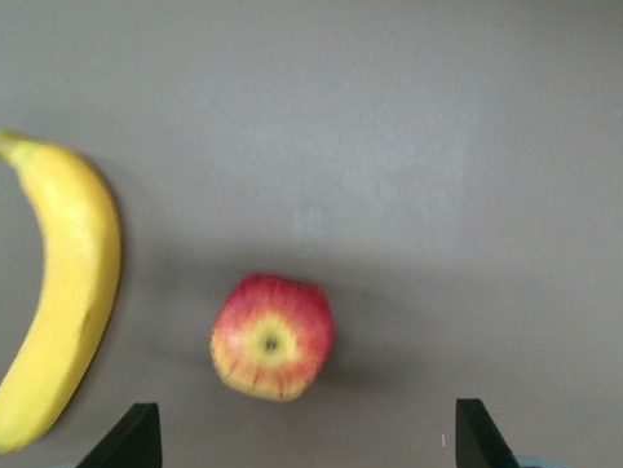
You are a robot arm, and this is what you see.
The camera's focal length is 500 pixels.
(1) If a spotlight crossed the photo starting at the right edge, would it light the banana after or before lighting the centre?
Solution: after
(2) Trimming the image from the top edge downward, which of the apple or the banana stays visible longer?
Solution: the apple
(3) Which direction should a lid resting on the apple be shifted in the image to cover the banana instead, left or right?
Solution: left
